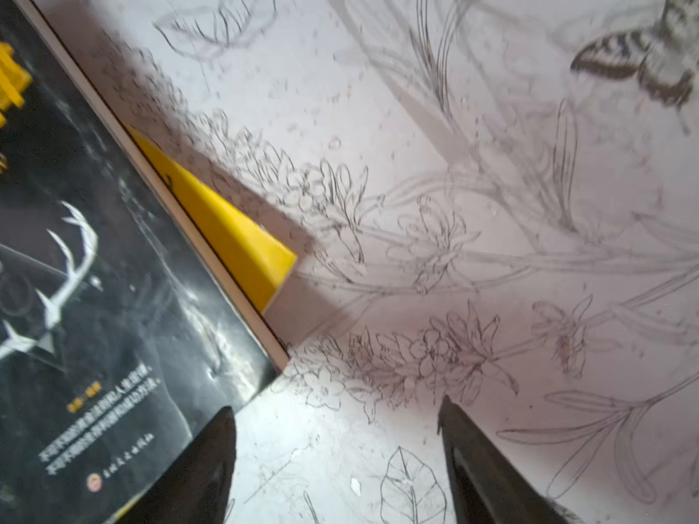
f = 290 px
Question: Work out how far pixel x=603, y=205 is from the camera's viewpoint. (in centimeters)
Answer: 15.4 cm.

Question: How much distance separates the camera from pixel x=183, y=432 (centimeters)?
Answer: Its depth is about 11.6 cm.

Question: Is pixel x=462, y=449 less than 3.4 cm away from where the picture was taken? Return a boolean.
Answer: false

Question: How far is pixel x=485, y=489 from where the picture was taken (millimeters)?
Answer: Depth: 70 mm.

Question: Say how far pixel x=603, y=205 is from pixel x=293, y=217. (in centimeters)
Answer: About 15.7 cm apart.

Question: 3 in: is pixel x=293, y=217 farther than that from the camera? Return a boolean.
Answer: true

